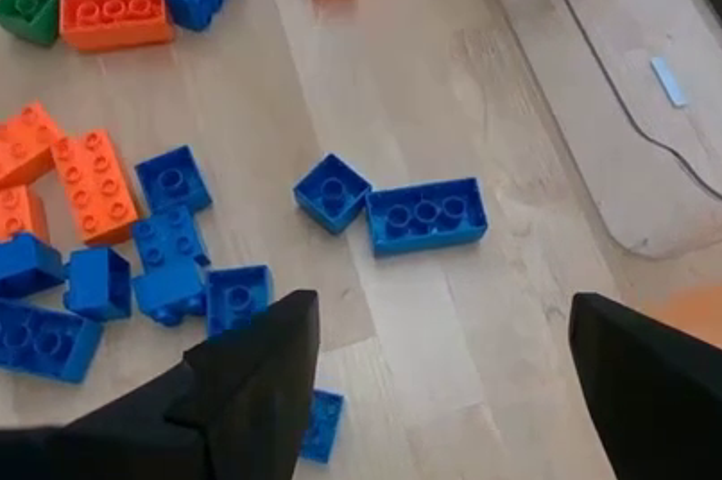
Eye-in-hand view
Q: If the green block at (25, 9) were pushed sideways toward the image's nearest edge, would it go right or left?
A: left
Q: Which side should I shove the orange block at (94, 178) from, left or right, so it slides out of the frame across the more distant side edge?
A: left
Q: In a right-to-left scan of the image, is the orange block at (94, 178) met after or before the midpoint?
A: after
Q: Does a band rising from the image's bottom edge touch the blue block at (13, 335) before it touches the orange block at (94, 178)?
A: yes
